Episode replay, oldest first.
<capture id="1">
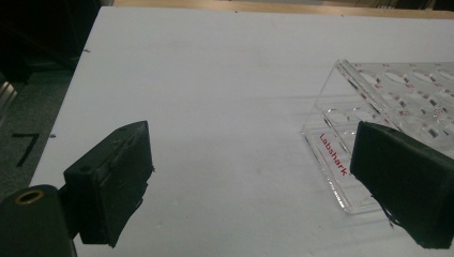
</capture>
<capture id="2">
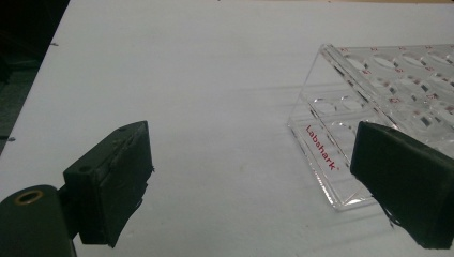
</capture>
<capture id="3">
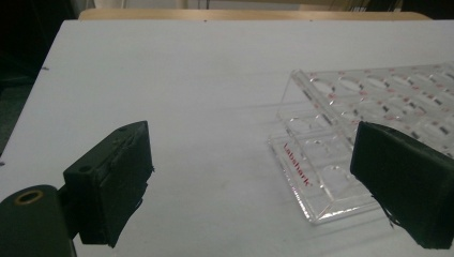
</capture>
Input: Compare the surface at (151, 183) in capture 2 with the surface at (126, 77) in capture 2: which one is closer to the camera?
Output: the surface at (151, 183) in capture 2
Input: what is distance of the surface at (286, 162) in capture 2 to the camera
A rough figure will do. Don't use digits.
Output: seventeen centimetres
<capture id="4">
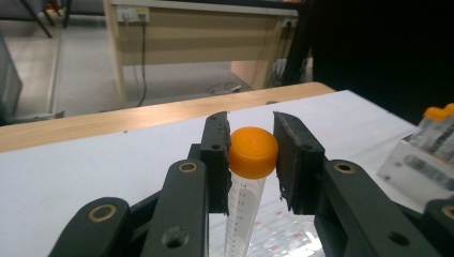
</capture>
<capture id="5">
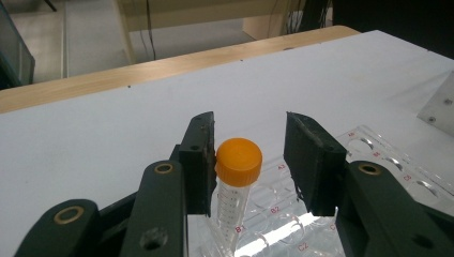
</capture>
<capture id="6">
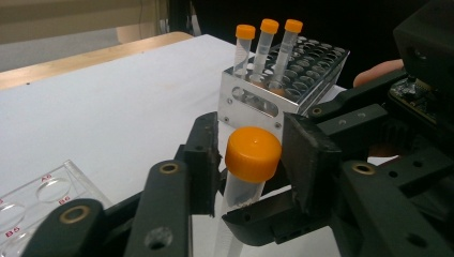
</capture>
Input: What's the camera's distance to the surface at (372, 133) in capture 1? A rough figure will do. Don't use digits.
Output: nine centimetres
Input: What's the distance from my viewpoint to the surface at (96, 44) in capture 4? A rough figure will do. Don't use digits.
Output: two hundred seventy-three centimetres
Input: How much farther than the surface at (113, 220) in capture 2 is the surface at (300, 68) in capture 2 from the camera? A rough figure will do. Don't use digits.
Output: nineteen centimetres
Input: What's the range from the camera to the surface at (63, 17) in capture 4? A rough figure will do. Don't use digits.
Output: three hundred twelve centimetres
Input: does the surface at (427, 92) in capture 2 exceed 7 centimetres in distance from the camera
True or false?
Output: true
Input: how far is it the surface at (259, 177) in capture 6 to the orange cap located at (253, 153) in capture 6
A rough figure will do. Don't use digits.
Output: one centimetre
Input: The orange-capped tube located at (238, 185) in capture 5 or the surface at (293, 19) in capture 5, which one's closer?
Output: the orange-capped tube located at (238, 185) in capture 5
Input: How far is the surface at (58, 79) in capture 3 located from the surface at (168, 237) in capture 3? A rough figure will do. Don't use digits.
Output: twenty centimetres
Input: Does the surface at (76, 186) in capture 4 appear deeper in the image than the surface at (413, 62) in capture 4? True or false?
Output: false
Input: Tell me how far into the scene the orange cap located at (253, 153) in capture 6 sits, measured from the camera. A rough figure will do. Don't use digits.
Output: eight centimetres
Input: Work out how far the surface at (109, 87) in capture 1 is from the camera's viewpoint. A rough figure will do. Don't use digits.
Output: twenty-two centimetres
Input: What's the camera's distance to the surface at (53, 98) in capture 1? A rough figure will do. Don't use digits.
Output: one hundred five centimetres
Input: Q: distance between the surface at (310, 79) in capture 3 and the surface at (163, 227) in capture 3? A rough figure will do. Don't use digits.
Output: fourteen centimetres
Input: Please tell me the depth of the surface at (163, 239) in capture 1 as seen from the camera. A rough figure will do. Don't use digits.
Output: fourteen centimetres
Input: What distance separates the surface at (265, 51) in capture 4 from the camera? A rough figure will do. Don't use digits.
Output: one hundred eighty-five centimetres
